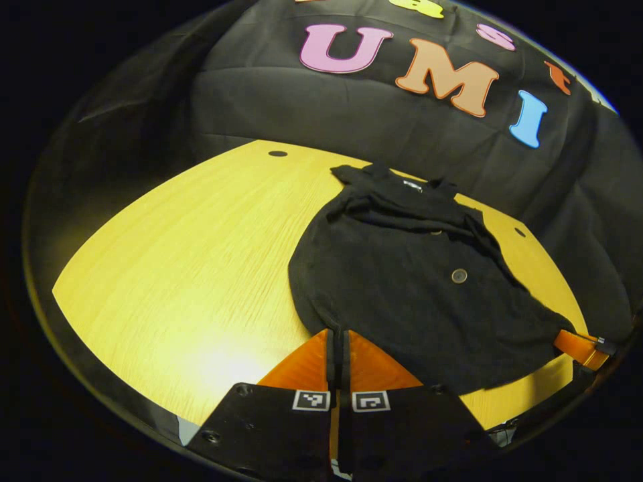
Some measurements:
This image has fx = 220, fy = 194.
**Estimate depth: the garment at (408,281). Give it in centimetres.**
About 23.9 centimetres from the camera.

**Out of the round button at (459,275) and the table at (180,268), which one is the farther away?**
The round button is further away.

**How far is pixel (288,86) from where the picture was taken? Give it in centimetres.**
Roughly 54.8 centimetres.

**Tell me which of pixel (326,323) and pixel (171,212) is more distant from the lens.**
Pixel (171,212) is farther.

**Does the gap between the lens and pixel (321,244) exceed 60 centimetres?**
No.

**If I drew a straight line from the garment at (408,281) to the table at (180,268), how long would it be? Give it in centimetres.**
Somewhere around 27.5 centimetres.

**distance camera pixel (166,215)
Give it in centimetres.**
27.4 centimetres from the camera.

